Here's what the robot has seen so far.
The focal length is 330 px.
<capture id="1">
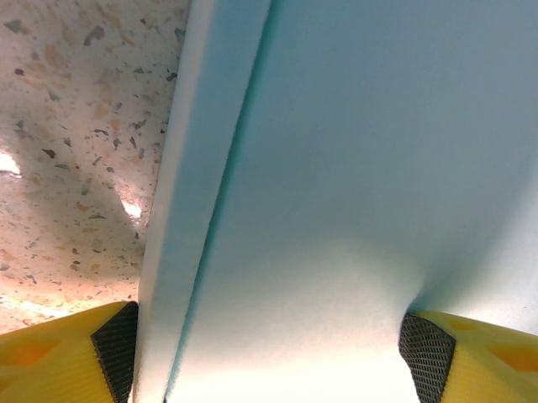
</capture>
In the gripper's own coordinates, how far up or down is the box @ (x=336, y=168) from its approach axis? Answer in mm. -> Up 48 millimeters
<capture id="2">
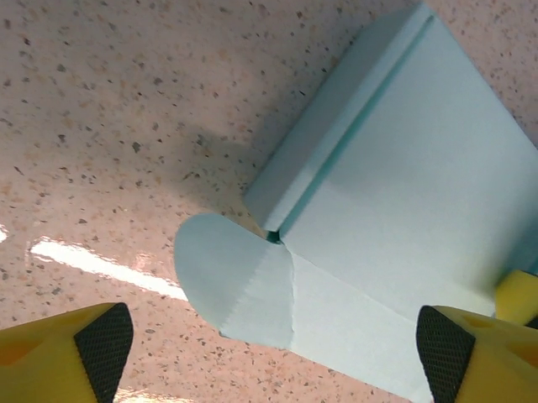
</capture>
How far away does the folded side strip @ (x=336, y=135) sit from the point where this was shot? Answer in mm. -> ~123 millimeters
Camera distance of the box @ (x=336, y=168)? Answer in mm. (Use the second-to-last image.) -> ~68 millimeters
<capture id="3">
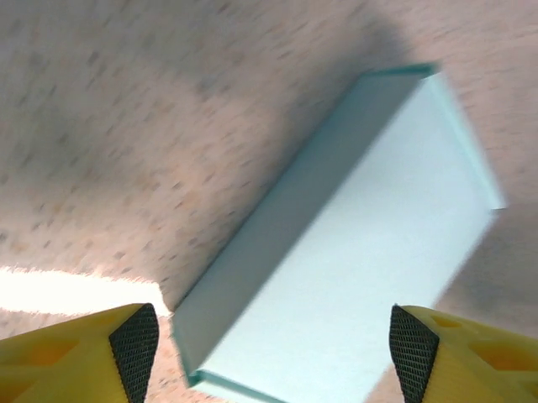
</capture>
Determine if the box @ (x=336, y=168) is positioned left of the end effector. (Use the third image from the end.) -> No
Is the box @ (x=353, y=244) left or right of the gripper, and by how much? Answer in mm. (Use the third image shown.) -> Right 33 millimeters
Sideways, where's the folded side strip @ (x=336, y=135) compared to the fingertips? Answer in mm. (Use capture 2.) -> Right 23 millimeters
